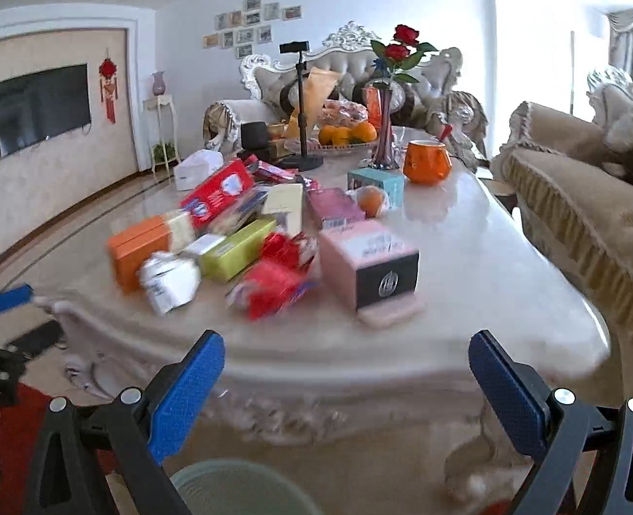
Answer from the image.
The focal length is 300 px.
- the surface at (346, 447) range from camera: 0.576 m.
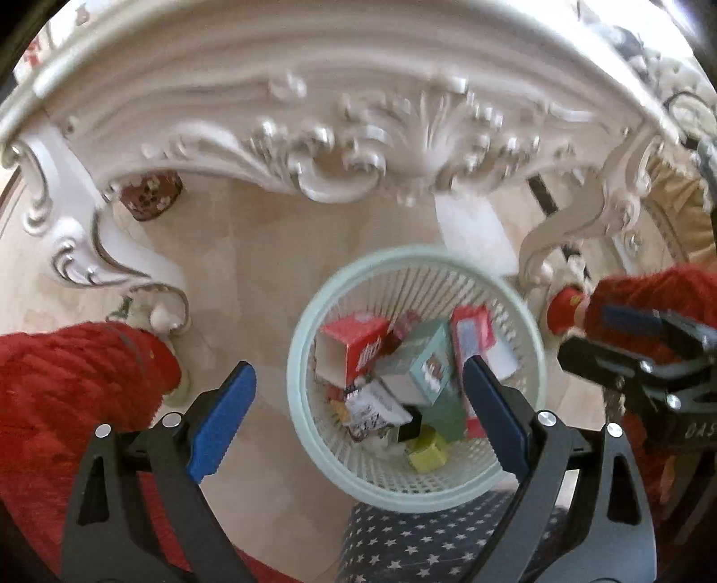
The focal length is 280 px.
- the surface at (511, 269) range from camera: 0.571 m.
